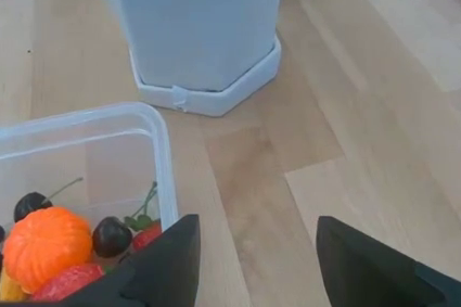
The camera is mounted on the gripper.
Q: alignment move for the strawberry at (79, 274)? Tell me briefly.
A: Shift 8.4 cm to the left and 5.3 cm down.
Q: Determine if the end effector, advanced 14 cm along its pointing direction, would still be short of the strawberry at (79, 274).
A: no
